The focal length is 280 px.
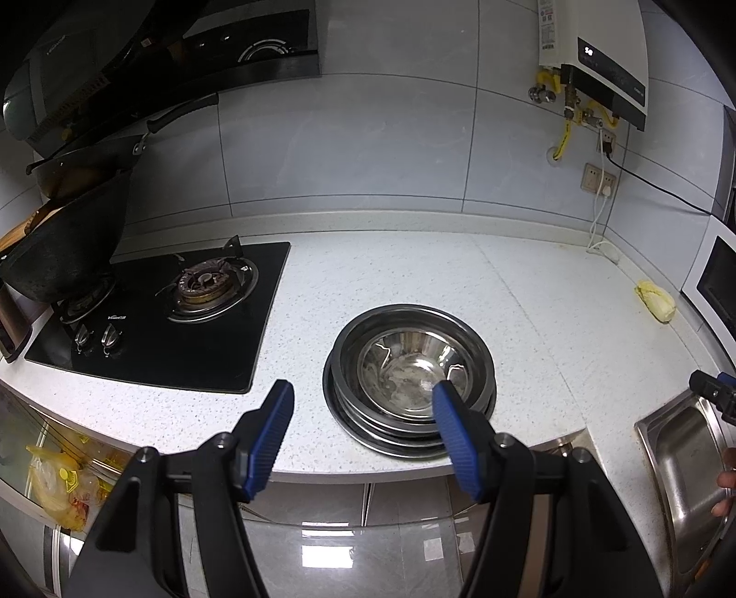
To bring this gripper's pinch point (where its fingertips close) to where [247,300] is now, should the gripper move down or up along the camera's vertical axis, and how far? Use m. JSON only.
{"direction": "up", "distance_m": 0.049}

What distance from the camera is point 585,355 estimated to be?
0.36 metres

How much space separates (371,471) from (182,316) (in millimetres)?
376

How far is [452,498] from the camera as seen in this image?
78.7cm

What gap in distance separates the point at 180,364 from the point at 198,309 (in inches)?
4.32

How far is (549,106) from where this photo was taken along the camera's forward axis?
45.5cm

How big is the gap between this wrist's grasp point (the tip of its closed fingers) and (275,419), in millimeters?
50

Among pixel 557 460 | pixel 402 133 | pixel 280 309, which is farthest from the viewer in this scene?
pixel 402 133

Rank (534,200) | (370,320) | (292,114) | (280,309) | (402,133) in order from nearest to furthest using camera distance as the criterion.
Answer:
(370,320) < (280,309) < (292,114) < (402,133) < (534,200)

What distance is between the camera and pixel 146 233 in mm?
606

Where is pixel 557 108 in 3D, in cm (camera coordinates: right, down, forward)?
(49.0, -50.7, 45.4)

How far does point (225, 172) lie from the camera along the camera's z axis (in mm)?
549

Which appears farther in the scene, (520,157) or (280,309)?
(520,157)

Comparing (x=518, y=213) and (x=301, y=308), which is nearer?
(x=301, y=308)

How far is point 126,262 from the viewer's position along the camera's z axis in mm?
564

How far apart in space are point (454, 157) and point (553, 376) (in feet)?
1.67

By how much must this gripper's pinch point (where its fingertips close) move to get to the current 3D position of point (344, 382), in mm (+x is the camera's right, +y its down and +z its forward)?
(-19, 38, 142)

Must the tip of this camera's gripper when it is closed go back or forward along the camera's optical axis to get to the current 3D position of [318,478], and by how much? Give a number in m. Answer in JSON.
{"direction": "forward", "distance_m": 0.121}

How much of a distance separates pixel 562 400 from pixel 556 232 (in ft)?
1.97

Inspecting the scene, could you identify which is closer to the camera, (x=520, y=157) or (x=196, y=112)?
(x=196, y=112)

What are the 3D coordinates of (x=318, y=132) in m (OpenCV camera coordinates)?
(-0.098, -0.378, 0.518)

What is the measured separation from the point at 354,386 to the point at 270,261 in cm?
36.7

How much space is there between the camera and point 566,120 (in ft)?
1.44

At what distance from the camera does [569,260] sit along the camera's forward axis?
0.61 m

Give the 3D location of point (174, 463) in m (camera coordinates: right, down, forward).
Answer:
(-0.060, 0.049, 0.064)

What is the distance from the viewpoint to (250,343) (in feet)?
1.22

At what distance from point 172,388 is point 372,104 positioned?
628 mm
